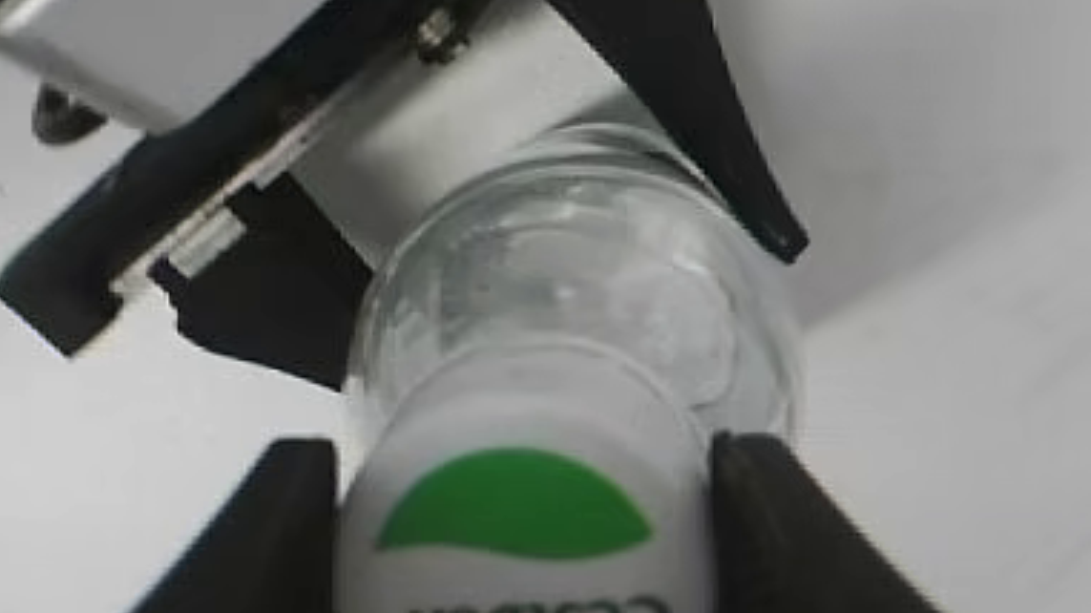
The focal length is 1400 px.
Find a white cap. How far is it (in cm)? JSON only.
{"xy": [525, 542], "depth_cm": 10.5}
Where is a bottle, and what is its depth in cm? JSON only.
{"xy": [588, 305], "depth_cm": 15.3}
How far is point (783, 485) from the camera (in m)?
0.107
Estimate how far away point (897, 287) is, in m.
0.279
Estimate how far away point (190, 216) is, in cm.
23.5
